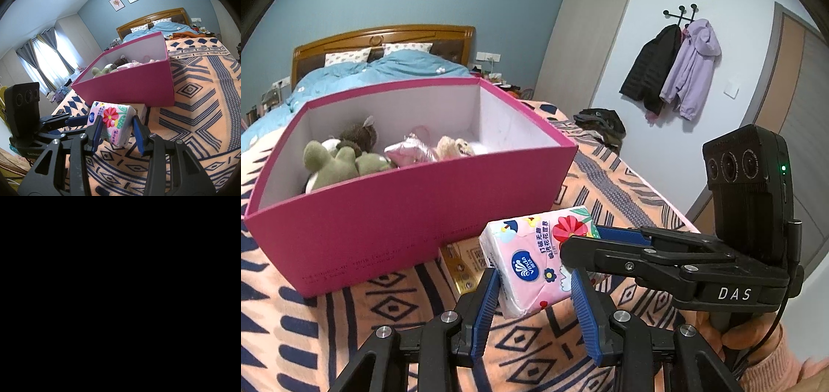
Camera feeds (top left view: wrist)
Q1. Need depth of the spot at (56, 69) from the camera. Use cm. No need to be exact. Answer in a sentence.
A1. The z-distance from the camera to the spot at (56, 69) is 207cm.

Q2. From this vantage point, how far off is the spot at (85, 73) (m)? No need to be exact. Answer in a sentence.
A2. In camera coordinates, the spot at (85, 73) has a depth of 0.33m.

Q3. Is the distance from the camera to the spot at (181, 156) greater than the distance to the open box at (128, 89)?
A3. No.

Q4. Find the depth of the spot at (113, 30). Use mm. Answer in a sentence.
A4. The z-distance from the camera to the spot at (113, 30) is 2029mm.

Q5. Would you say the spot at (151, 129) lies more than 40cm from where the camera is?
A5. No.

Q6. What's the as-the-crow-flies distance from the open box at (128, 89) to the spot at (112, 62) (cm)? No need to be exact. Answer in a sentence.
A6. The distance from the open box at (128, 89) to the spot at (112, 62) is 29cm.

